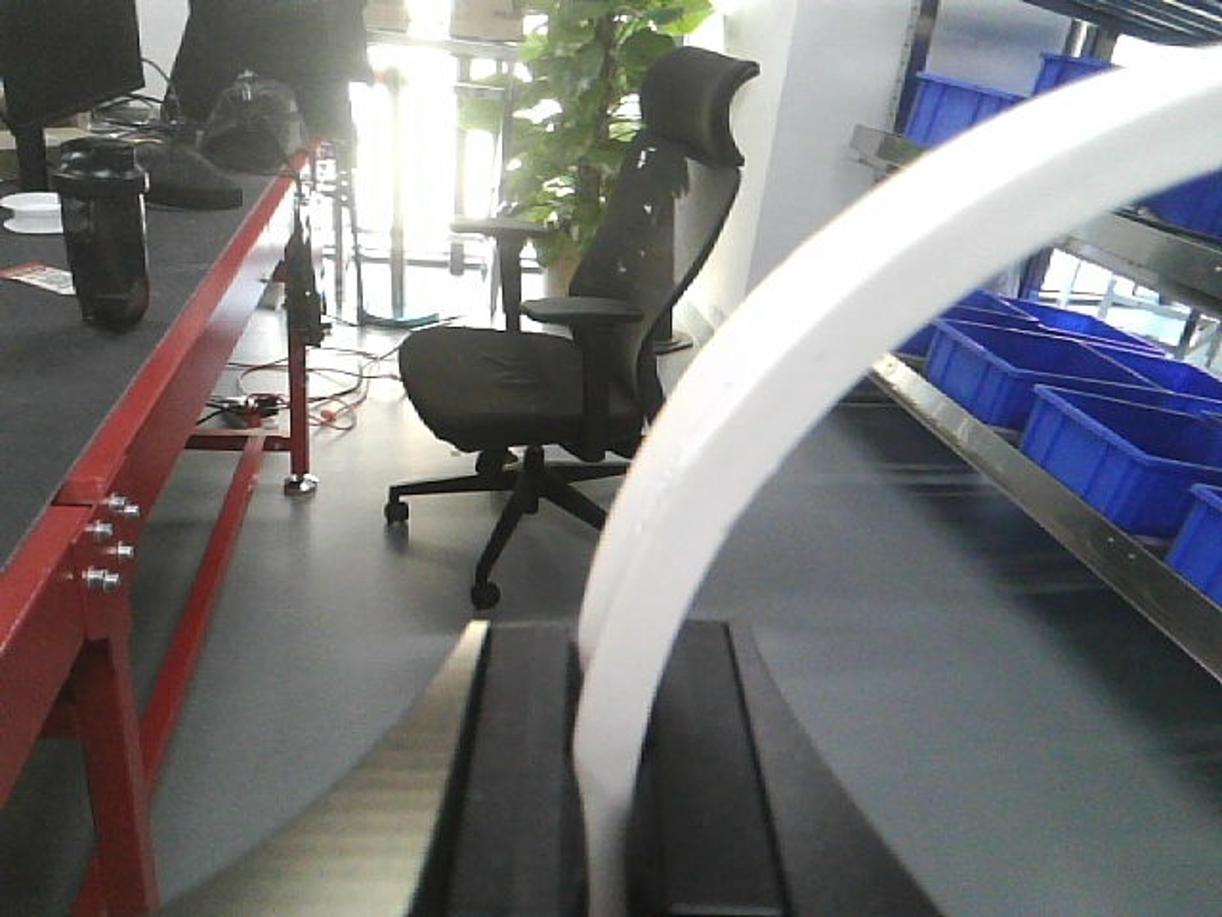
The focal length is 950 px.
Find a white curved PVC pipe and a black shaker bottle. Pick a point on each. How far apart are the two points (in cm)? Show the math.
White curved PVC pipe: pixel (1117, 134), depth ≈ 7.2 cm
Black shaker bottle: pixel (100, 182), depth ≈ 95.1 cm
Difference in the image plane ≈ 56.7 cm
Depth difference = 95.1 - 7.2 = 87.9 cm
Straight-line distance = sqrt(difference in the image plane^2 + depth difference^2) = sqrt(56.7^2 + 87.9^2) = 104.6 cm
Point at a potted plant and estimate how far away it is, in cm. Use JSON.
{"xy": [592, 48], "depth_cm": 310.2}
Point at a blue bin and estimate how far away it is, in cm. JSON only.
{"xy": [1131, 457], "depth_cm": 158.4}
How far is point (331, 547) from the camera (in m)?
2.08
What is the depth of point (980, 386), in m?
2.22
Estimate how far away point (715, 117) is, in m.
1.88
